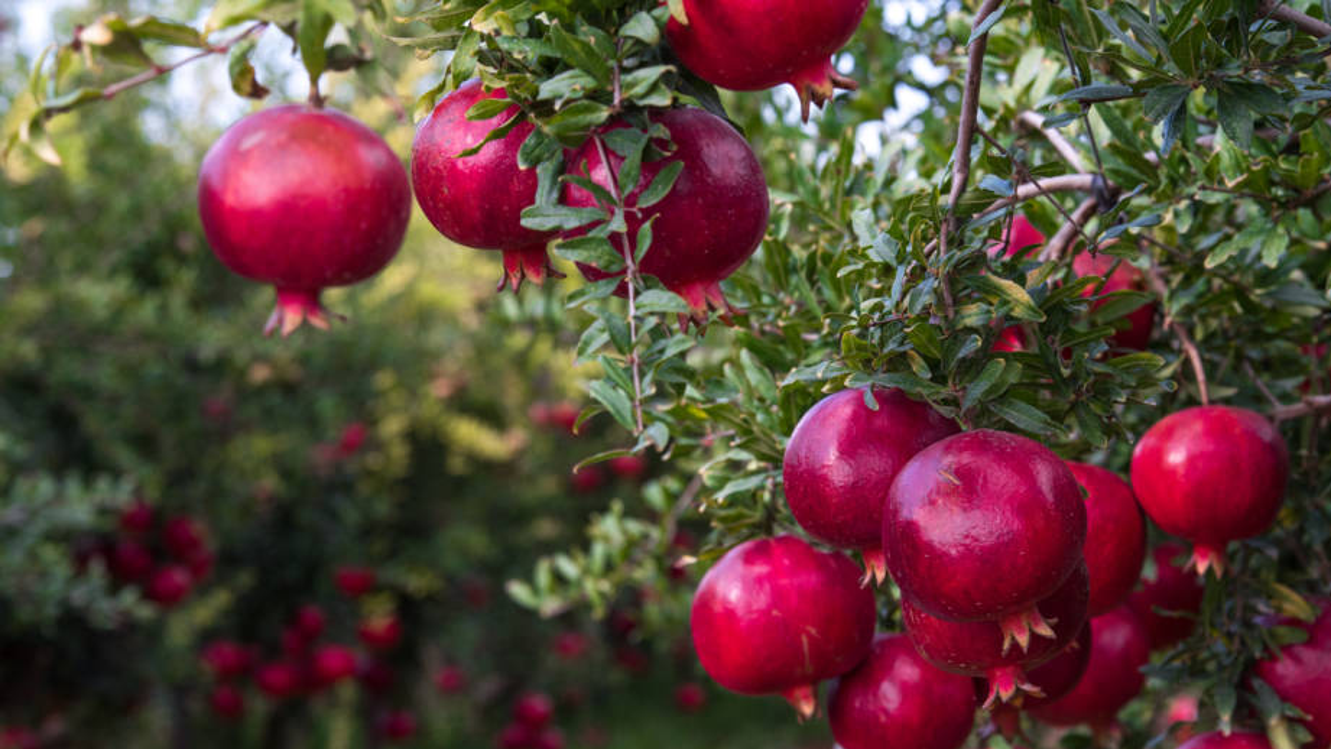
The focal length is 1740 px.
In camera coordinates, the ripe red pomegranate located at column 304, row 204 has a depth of 77.1 cm.
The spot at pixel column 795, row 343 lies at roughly 91.2 cm from the camera.
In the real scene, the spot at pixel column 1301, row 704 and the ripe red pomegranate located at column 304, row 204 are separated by 52.7 cm, point to point.
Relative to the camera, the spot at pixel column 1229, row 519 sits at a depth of 82.5 cm.
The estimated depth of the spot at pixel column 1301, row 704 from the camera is 84.7 cm.
